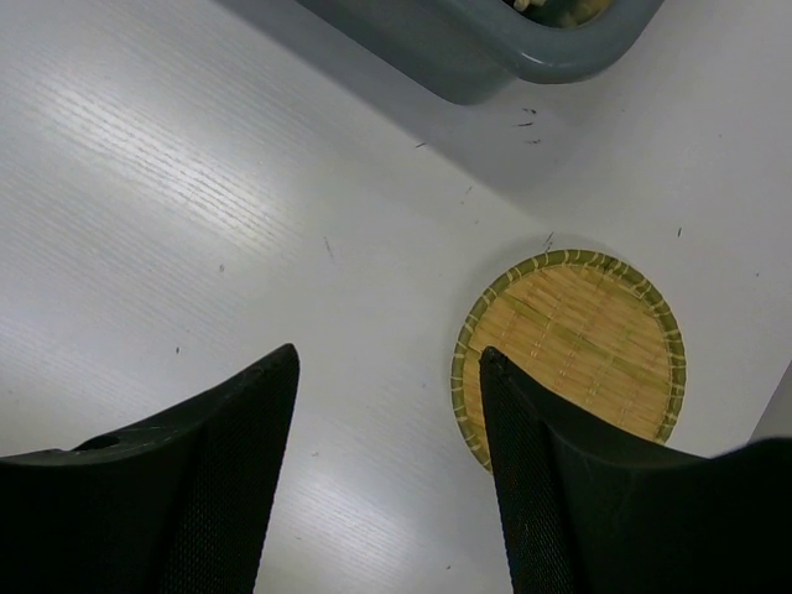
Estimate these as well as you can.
The forward offset of the round woven disc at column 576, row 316 from the gripper's fingertips along the gripper's pointing direction is 0.132 m.
Seen from the wrist camera, the round woven disc is offset from the fingertips by 0.127 m to the right.
